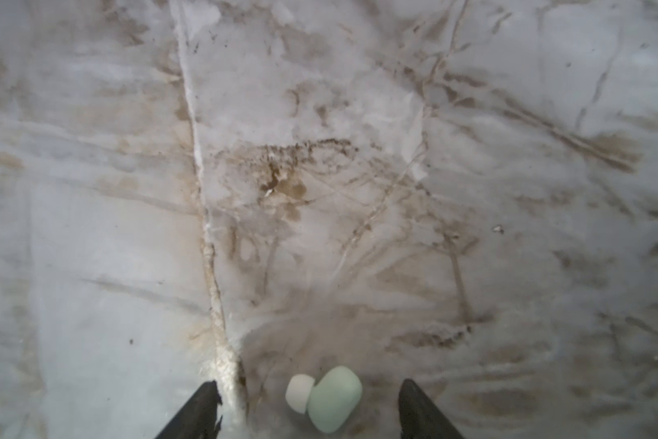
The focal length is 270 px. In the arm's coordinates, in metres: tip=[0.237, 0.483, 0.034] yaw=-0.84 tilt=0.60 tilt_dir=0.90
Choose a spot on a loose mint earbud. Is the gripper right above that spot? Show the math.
Loose mint earbud: pixel (333, 399)
Spot straight below the gripper: (306, 391)
Error right in the image ≈ 0.009 m
Error up in the image ≈ -0.002 m
Image right, in the arm's axes = (cos(yaw), sin(yaw)) = (cos(-0.84), sin(-0.84)) = (0.667, -0.745)
Image up, in the arm's axes = (-sin(yaw), cos(yaw)) = (0.745, 0.667)
Move = error right × image right + error up × image up = 0.009 × (0.667, -0.745) + (-0.002) × (0.745, 0.667) = (0.005, -0.008) m
New position = tip + move = (0.237, 0.483) + (0.005, -0.008) = (0.242, 0.475) m
Length of the move = √(0.005² + (-0.008)²) = 0.009 m
Lined up (within 0.02 m)? 0.009 < 0.02, so yes
